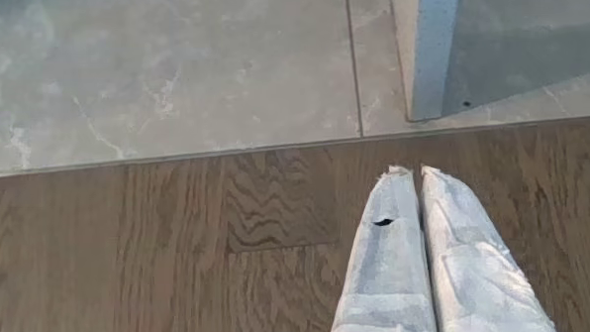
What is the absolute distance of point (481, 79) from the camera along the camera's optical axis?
0.833m

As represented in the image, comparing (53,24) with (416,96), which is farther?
(53,24)

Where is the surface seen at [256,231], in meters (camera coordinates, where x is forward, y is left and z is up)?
(0.768, 0.044, -0.079)

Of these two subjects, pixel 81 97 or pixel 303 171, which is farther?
pixel 81 97

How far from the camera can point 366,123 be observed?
32.39 inches

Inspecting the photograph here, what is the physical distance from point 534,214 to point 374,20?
1.142 feet

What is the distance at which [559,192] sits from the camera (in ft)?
2.449

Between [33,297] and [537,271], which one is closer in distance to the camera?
[537,271]

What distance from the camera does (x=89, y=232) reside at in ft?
2.598

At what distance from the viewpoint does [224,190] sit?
2.623 ft

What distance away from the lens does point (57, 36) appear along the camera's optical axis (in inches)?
37.20

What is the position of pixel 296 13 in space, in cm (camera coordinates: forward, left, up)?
(92.2, -0.4, 21.0)

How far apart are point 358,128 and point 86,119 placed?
352 mm

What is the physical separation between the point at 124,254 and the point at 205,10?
0.370 m

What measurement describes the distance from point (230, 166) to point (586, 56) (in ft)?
1.600

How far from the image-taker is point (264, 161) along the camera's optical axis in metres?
0.813

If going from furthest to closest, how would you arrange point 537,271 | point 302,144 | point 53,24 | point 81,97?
point 53,24 → point 81,97 → point 302,144 → point 537,271

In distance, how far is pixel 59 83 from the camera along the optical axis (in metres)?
0.904

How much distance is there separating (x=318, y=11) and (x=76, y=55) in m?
0.334

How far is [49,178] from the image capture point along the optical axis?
0.833 m

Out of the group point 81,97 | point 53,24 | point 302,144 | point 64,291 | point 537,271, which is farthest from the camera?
point 53,24

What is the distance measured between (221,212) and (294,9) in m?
0.319

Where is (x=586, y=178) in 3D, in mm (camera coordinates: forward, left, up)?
(750, -353, -15)
